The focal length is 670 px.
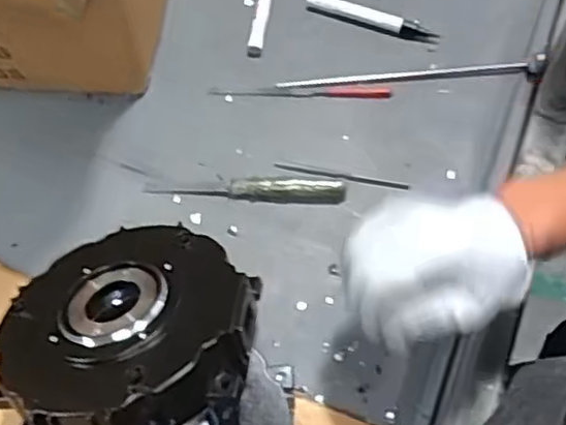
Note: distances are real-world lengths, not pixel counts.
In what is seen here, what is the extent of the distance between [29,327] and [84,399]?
3.34 inches

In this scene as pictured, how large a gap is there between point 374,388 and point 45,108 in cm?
40.0

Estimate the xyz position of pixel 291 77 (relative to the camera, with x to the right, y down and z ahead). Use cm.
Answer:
(0.8, -13.1, 64.7)

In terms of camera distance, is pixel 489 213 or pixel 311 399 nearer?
pixel 489 213

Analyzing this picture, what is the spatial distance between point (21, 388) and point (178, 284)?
0.387 ft

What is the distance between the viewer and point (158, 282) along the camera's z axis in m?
0.472

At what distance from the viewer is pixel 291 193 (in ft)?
1.923

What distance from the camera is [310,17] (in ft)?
2.238

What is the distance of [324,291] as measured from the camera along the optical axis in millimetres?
559

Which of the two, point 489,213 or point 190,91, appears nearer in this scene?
point 489,213

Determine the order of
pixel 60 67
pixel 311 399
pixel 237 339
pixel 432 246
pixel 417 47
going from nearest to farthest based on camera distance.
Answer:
pixel 432 246, pixel 237 339, pixel 311 399, pixel 60 67, pixel 417 47

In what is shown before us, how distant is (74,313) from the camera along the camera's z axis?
1.492ft

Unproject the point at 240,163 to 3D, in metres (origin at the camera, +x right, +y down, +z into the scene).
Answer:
(-0.039, -0.044, 0.607)

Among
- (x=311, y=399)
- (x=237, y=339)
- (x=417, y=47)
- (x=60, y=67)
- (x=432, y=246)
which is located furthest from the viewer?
(x=417, y=47)

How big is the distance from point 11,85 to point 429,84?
399 mm

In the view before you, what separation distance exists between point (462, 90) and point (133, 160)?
0.320 metres

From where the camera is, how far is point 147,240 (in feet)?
1.669

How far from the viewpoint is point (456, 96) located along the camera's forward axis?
25.33 inches

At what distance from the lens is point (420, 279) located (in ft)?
1.267

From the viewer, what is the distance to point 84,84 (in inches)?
24.24

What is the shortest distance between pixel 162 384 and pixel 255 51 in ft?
1.195

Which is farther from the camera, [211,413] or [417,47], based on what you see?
[417,47]

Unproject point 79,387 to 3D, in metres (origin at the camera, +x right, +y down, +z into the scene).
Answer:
(-0.124, 0.106, 0.410)
